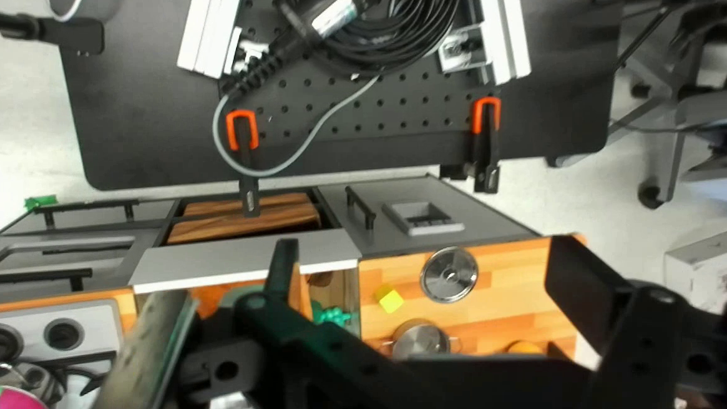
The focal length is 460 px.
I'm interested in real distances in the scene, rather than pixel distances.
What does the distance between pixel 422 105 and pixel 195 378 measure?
17.38 inches

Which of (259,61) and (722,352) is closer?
(722,352)

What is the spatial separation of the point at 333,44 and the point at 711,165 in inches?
36.79

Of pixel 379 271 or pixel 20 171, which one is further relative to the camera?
pixel 20 171

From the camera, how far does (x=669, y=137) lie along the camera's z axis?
1.38m

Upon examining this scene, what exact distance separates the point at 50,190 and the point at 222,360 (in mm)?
1269

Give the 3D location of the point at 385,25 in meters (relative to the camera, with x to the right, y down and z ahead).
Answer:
(0.022, -0.179, 0.461)

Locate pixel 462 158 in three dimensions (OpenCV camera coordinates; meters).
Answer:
(0.115, -0.054, 0.538)

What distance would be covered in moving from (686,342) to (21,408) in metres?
0.78

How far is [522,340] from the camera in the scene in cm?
79.6

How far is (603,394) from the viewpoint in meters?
0.08

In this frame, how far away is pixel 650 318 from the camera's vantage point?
0.352 ft

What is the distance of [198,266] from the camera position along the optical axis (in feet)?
2.40

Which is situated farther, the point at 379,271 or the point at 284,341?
the point at 379,271

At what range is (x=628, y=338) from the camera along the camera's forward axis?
95 mm

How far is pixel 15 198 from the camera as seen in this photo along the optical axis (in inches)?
44.06

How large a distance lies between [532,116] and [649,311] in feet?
1.57

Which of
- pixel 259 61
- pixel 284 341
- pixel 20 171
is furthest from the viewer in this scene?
pixel 20 171

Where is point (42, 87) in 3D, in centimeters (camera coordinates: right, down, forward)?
(-76.0, -27.8, 106.9)

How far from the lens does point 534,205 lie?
55.30 inches

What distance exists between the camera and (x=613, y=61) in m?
0.56

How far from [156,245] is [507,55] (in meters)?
0.69

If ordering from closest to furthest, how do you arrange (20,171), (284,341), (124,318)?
1. (284,341)
2. (124,318)
3. (20,171)
